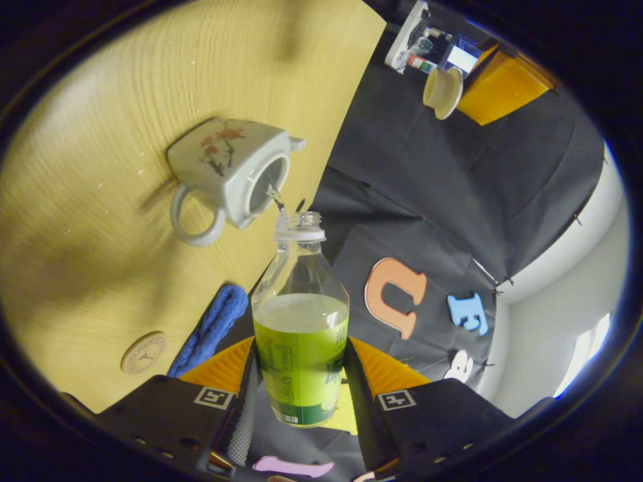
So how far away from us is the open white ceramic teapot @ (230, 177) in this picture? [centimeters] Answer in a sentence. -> Along the camera's viewing axis, the open white ceramic teapot @ (230, 177) is 8.7 centimeters out.
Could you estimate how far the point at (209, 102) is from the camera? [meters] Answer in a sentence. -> Along the camera's viewing axis, the point at (209, 102) is 0.103 meters out.
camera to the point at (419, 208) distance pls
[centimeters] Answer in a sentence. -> The point at (419, 208) appears at a camera distance of 98.7 centimeters.
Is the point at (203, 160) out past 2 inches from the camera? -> Yes
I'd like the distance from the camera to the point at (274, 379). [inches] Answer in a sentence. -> The estimated depth of the point at (274, 379) from the camera is 4.1 inches.
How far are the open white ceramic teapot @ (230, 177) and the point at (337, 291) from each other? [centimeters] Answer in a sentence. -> The distance separating the open white ceramic teapot @ (230, 177) and the point at (337, 291) is roughly 8.6 centimeters.
